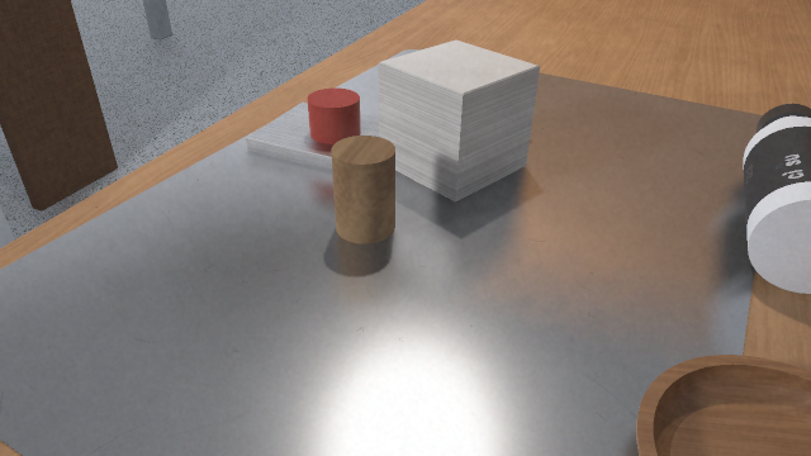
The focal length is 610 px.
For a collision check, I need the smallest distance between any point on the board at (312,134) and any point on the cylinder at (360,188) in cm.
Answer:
3.5
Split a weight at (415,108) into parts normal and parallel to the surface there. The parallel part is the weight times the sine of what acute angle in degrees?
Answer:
90
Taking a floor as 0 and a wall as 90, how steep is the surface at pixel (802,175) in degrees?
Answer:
22
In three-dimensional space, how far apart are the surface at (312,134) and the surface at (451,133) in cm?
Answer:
9.3
